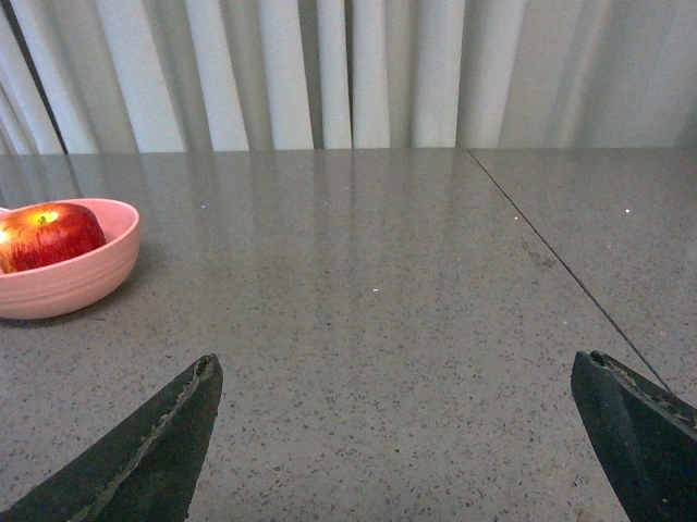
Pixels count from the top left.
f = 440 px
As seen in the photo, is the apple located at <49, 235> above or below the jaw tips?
above
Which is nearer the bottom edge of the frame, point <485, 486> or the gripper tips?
point <485, 486>
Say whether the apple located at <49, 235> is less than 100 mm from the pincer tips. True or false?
false
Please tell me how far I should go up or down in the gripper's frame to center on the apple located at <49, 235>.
64 mm down
